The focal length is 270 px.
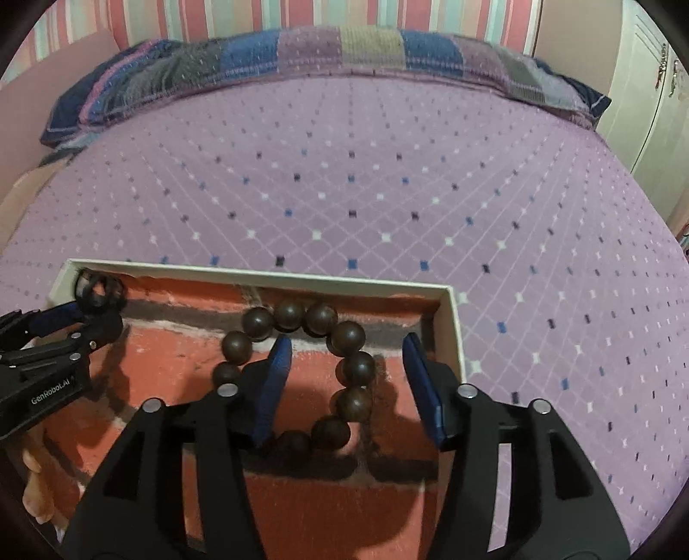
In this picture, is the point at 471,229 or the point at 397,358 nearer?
the point at 397,358

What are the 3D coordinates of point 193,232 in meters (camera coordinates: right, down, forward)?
(-0.135, -0.038, 0.210)

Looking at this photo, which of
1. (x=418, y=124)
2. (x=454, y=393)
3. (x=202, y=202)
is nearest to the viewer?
(x=454, y=393)

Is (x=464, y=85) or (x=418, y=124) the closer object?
(x=418, y=124)

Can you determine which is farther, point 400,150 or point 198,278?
point 400,150

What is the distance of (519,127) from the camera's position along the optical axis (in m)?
0.401

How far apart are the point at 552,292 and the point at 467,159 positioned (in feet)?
0.646

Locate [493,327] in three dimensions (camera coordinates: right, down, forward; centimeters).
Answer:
(10.5, 3.7, 16.4)

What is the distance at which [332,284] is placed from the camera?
149 millimetres

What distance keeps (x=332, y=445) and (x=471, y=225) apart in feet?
0.675

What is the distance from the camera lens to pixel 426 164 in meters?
0.272

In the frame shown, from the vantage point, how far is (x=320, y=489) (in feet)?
0.352

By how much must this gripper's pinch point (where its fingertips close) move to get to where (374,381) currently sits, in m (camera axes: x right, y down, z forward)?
(0.017, 0.025, 0.015)

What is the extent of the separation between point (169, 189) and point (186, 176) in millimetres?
27

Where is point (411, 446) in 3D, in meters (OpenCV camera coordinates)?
(0.038, 0.096, 0.122)

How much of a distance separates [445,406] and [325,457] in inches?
3.40

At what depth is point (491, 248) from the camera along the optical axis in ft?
0.667

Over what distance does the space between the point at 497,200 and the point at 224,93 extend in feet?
2.105

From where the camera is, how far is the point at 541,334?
0.518 feet

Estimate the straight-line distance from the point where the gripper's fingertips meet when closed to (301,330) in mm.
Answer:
42

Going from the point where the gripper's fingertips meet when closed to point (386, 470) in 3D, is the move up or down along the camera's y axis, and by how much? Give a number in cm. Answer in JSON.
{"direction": "down", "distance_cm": 7.0}

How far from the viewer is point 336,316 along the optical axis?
0.153 metres

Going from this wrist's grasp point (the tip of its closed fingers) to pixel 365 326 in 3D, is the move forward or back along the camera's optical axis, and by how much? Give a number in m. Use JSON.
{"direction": "forward", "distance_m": 0.034}

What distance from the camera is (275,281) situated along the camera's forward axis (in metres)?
0.151

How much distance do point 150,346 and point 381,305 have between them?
164mm

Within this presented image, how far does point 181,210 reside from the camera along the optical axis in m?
0.229

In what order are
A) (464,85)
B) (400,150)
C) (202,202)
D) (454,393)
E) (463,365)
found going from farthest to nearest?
(464,85) → (400,150) → (202,202) → (463,365) → (454,393)
